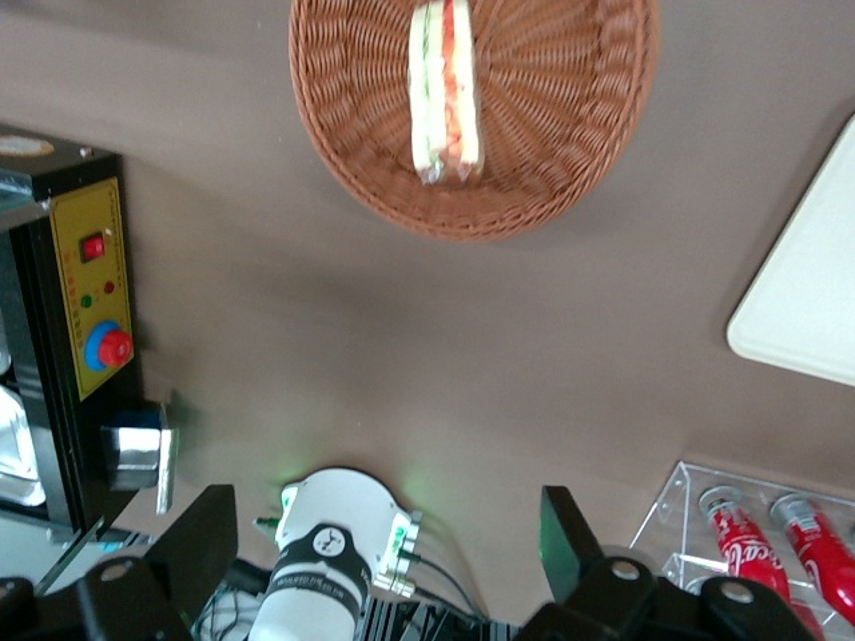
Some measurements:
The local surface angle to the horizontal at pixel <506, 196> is 57°.
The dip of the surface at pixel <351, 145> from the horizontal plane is 59°.
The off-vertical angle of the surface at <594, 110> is 33°.
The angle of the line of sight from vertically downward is 29°.
